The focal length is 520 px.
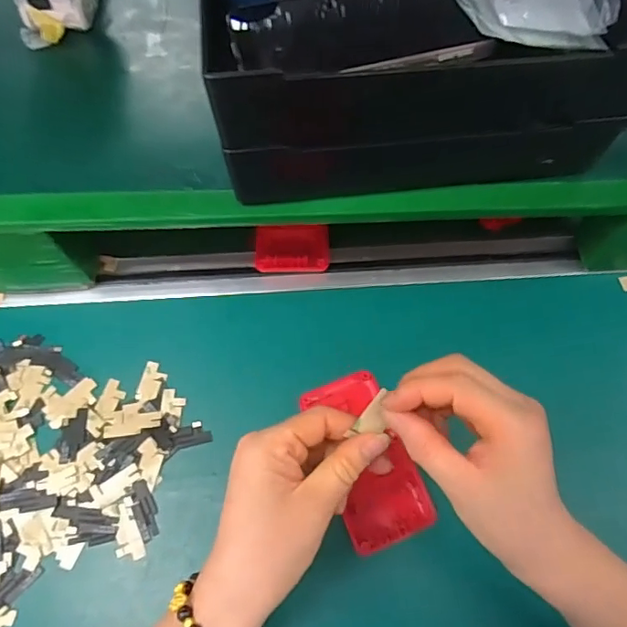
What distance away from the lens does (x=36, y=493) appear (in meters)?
0.384

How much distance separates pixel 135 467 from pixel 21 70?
312mm

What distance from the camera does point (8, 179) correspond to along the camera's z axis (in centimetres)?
36.5

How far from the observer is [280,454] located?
0.858ft

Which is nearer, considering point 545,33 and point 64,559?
point 545,33

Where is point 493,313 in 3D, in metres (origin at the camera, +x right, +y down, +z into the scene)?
(0.397, 0.001, 1.117)

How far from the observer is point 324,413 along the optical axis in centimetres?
27.9

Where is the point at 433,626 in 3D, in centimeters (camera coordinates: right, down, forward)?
(8.1, 20.8, 34.6)

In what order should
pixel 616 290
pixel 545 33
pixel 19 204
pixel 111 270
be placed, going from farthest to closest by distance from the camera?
pixel 616 290
pixel 111 270
pixel 19 204
pixel 545 33

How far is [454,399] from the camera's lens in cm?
24.8

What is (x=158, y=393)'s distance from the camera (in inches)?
16.24

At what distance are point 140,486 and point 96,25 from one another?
0.361 metres

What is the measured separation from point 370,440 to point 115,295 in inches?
11.21

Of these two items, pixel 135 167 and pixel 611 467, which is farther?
pixel 611 467

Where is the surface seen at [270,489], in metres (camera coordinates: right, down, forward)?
(-0.020, 0.085, 0.256)

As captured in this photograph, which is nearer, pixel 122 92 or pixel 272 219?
pixel 272 219

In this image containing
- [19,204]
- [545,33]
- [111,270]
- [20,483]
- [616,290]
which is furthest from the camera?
[616,290]

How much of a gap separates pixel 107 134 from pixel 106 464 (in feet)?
0.793

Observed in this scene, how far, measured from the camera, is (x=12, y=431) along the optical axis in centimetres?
40.1

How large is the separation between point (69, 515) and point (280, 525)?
20.5 cm

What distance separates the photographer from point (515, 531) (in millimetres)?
254

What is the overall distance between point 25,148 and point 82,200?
0.092 m

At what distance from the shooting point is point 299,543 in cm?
25.2
